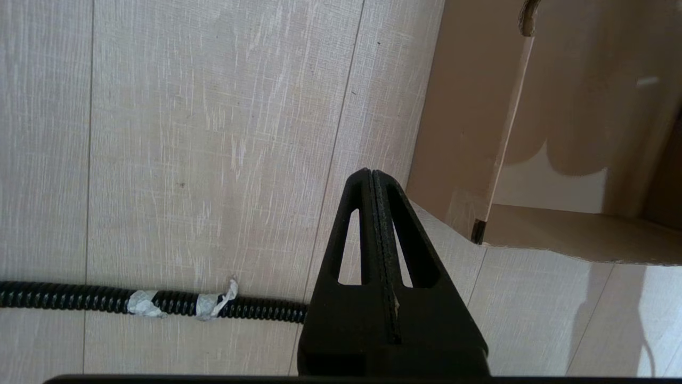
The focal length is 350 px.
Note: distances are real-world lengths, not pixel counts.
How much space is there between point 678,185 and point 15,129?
2.131 ft

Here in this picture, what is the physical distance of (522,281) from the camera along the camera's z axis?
41.8 cm

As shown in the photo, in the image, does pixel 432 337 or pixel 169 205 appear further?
pixel 169 205

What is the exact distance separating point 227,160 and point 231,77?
2.80 inches

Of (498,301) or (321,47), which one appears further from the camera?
(498,301)

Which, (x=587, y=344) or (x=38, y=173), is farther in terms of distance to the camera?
(x=587, y=344)

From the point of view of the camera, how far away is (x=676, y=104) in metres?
0.382

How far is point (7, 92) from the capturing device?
25.8 cm

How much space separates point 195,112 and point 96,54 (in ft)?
0.268

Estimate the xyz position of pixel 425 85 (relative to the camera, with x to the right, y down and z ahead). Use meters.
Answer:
(0.080, -0.105, 0.324)

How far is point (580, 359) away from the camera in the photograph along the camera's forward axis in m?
0.483

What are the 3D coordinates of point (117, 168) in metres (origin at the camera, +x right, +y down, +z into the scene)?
(-0.189, -0.024, 0.290)

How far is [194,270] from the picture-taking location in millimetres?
330

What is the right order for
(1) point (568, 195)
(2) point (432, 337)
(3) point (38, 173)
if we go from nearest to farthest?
(2) point (432, 337)
(3) point (38, 173)
(1) point (568, 195)

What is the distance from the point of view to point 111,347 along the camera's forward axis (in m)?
0.333

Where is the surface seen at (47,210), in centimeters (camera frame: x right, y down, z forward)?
(-24.8, 1.1, 28.7)

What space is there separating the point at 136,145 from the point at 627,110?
0.496 metres

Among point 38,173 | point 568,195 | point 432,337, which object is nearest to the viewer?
point 432,337

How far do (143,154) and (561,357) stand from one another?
572mm

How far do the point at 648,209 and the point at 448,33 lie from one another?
13.37 inches

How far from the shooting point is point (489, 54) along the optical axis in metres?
0.238

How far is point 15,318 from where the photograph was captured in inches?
12.06

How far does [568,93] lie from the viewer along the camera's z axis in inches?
13.84
